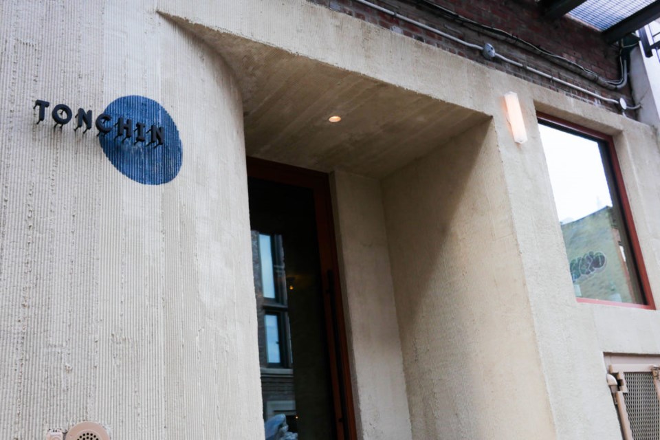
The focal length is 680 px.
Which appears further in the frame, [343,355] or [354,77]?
[343,355]

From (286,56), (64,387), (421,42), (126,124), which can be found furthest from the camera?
(421,42)

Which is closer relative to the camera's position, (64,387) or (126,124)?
(64,387)

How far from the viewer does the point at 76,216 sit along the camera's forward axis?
2.69 meters

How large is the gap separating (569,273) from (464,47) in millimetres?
1683

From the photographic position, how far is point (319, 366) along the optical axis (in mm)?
4500

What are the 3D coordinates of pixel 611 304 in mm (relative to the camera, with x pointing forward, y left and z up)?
(4793, -1992, -596)

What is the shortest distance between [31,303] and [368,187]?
3.03m

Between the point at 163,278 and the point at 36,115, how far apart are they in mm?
824

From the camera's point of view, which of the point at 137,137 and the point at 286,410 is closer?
the point at 137,137

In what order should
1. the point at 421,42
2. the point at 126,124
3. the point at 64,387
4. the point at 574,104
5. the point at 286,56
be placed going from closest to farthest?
the point at 64,387 < the point at 126,124 < the point at 286,56 < the point at 421,42 < the point at 574,104

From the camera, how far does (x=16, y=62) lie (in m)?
2.76

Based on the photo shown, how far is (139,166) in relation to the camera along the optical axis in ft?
9.55

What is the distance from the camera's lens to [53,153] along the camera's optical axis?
2705 mm

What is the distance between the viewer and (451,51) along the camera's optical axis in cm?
454

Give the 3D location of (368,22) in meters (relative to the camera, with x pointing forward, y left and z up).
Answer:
(4.09, -0.23, 1.19)

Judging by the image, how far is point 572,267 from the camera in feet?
15.5

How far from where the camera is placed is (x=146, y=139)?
296 centimetres

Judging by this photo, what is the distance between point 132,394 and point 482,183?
8.87 ft

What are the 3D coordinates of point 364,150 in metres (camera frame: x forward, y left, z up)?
(4.73, -0.24, 0.49)

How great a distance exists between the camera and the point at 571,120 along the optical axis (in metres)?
5.17

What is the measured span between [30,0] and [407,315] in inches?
122

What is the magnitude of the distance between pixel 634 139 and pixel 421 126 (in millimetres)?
2137
